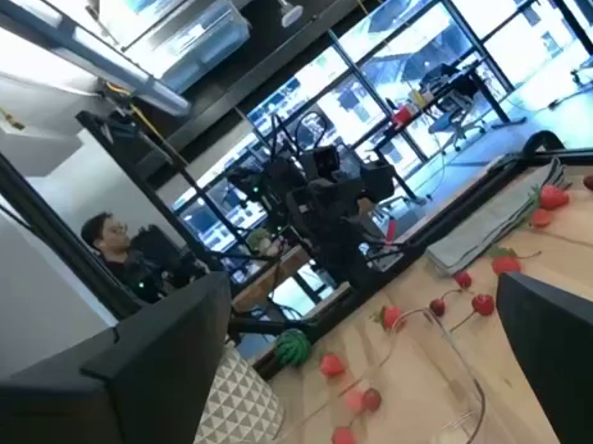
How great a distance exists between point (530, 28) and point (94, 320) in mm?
4606

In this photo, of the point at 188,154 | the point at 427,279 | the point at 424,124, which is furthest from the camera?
the point at 424,124

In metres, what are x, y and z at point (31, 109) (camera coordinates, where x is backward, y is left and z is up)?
(-3.056, 1.826, 0.783)

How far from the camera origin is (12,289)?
10.380 feet

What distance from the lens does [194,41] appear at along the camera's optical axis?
3392 millimetres

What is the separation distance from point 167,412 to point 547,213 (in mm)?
579

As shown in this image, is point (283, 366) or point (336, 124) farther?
point (336, 124)

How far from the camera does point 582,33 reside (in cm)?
363.7

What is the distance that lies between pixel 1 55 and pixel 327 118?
239.7cm

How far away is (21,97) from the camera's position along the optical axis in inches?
115.24

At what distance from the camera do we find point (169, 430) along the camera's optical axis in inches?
2.98

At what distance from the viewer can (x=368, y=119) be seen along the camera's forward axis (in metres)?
3.906

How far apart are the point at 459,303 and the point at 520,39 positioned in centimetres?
432.4

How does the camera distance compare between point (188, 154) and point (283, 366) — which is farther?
point (188, 154)

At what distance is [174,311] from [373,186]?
1.711 feet

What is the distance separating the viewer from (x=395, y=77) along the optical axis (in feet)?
12.770

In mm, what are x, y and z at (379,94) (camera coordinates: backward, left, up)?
(-3919, -798, 1220)

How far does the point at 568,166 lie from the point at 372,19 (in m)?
3.650

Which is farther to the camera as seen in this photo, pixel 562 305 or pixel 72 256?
pixel 72 256

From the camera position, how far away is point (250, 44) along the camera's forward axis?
364.9 cm

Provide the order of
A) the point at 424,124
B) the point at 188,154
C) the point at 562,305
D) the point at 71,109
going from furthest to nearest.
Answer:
the point at 424,124 > the point at 188,154 > the point at 71,109 > the point at 562,305

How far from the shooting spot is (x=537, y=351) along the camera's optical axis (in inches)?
3.47

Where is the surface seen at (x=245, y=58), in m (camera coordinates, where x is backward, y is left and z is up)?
(-3.671, 0.435, 1.423)
